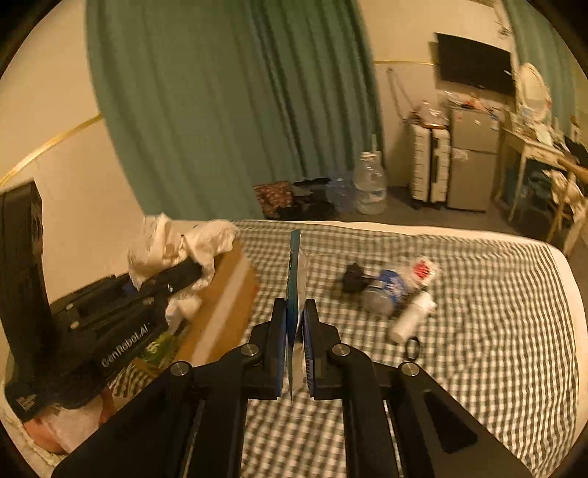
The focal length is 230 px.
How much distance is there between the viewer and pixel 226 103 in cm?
125.3

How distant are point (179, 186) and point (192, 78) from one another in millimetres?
640

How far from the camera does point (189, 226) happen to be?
752 mm

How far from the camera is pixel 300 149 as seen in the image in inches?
79.92

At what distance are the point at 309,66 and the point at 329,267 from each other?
1.89 m

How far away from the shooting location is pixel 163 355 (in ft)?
0.98

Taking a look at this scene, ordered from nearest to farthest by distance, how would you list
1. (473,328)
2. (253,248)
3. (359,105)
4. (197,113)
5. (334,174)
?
1. (473,328)
2. (253,248)
3. (197,113)
4. (359,105)
5. (334,174)

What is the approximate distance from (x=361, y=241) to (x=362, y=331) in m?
0.20

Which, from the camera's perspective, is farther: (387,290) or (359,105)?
(359,105)

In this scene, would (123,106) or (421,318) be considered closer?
(421,318)

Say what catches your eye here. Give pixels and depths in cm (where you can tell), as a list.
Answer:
- black clip (352, 279): 38.2 cm
- flat teal card (294, 272)
- checked bedspread (478, 330): 26.9 cm
- blue-labelled can (382, 294): 33.1 cm
- red-printed wrapper (422, 268): 38.9 cm
- cloth (172, 243): 14.5 cm

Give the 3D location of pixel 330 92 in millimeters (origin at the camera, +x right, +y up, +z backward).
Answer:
(315, 1321, -1600)

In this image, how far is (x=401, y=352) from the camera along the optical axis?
0.30 metres

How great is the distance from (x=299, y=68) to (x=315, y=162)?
37.34 inches

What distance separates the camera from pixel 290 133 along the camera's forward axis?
192.4cm

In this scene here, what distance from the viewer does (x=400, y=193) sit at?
68.29 inches

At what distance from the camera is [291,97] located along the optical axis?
1.72 metres

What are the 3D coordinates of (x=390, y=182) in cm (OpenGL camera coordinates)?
(87.1, 57.3, -186.7)
